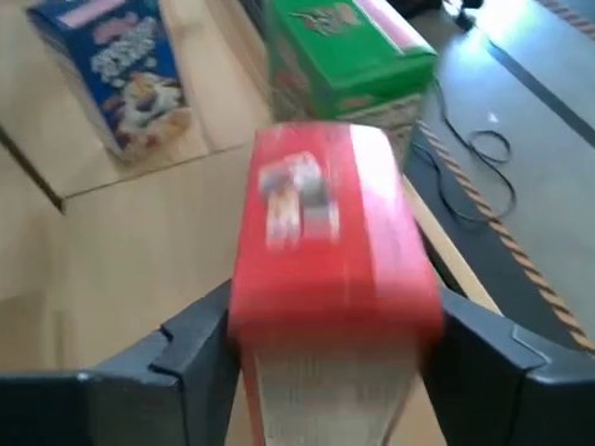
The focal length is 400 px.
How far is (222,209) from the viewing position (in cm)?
25.8

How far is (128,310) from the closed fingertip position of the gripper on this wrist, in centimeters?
15.5

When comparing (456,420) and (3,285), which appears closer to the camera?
(456,420)

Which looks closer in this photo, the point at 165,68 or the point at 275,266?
the point at 275,266

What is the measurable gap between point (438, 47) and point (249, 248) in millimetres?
2082

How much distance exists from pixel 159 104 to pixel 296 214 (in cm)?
26.8

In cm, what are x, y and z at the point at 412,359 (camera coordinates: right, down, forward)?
(2.5, 3.0, 8.8)

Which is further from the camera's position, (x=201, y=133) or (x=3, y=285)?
(x=201, y=133)

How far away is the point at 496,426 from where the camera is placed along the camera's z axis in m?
0.066

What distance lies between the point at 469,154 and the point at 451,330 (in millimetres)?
1580

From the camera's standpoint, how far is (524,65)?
1.798 meters

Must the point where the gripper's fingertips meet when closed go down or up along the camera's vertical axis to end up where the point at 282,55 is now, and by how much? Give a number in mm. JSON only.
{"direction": "up", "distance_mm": 91}

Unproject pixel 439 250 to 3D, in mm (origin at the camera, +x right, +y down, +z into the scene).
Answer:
(89, 18, 254)

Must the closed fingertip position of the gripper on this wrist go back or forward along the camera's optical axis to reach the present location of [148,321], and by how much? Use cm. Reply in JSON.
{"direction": "forward", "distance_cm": 10.9}

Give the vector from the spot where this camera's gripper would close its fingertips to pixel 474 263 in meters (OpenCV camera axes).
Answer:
(0.121, 0.011, 0.187)

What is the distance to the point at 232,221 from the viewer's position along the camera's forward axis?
0.253m

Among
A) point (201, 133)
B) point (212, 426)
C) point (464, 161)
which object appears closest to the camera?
point (212, 426)

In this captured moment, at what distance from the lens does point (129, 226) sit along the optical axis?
0.826 ft

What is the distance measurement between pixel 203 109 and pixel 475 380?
0.354 metres

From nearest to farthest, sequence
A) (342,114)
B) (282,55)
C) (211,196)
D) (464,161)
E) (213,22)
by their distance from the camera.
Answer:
(342,114) < (282,55) < (211,196) < (213,22) < (464,161)

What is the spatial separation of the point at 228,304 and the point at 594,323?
1.401 metres

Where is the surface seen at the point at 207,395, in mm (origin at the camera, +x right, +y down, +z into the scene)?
(-16, 31, 71)

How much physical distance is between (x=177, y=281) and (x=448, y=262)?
0.163m

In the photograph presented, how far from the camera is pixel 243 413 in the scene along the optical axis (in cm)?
19.3

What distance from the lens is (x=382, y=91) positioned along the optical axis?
0.145 meters

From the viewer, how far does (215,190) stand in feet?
0.874

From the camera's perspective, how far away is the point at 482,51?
1.858m
